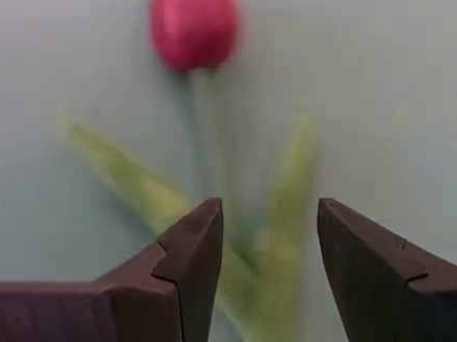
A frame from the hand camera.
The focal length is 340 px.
In this wrist-cam shot, is the red tulip right of the fingers?
A: No B: Yes
-> A
